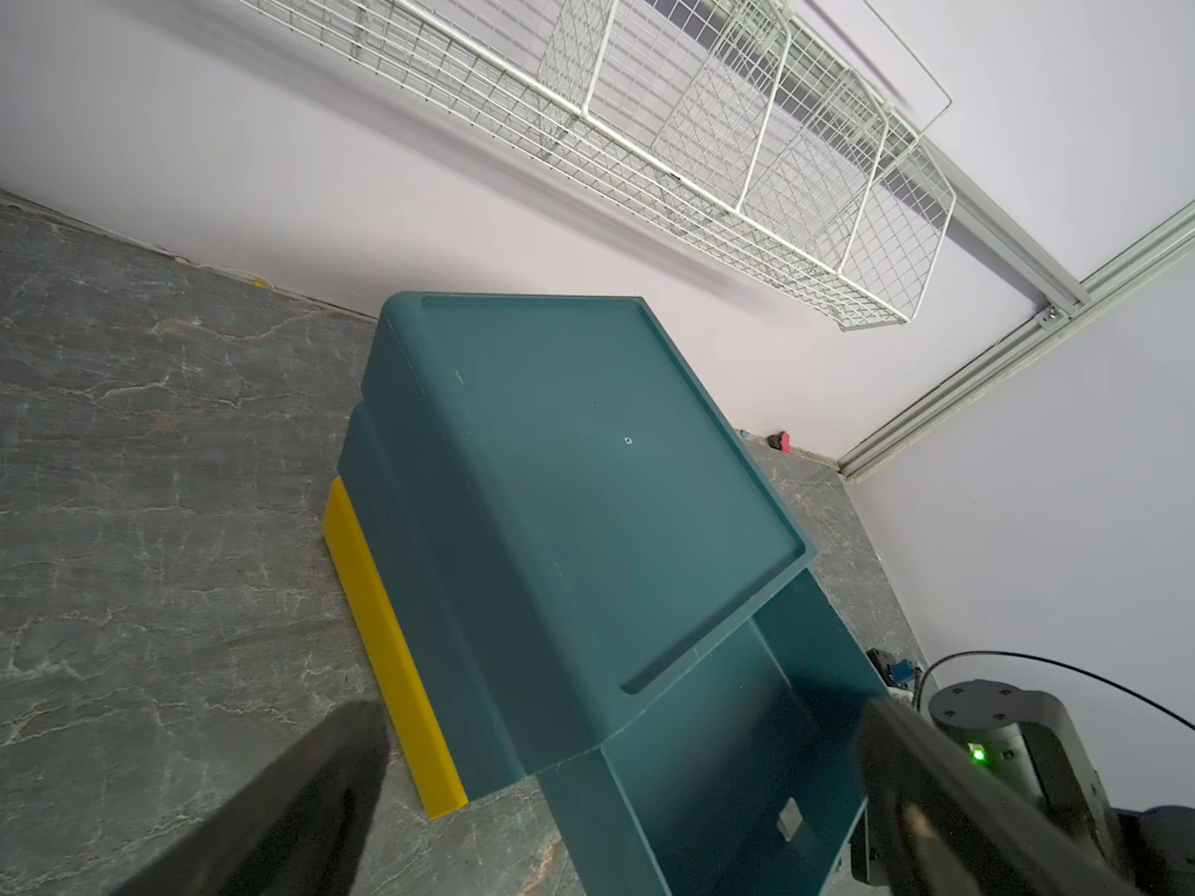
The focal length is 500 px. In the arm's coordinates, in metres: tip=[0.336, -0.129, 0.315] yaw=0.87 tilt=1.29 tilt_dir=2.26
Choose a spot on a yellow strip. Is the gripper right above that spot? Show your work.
Yellow strip: pixel (405, 695)
Going straight down, the gripper lands at: (332, 879)
Offset right in the image ≈ 0.004 m
Offset up in the image ≈ 0.077 m
Image right, in the arm's axes = (cos(yaw), sin(yaw)) = (cos(0.87), sin(0.87)) = (0.645, 0.764)
Image up, in the arm's axes = (-sin(yaw), cos(yaw)) = (-0.764, 0.645)
Move = offset right × image right + offset up × image up = 0.004 × (0.645, 0.764) + 0.077 × (-0.764, 0.645) = (-0.056, 0.053) m
Target = tip + move = (0.336, -0.129) + (-0.056, 0.053) = (0.280, -0.076) m
Distance to move = √((-0.056)² + 0.053²) = 0.077 m
Lined up (within 0.02 m)? 0.077 ≥ 0.02, so no
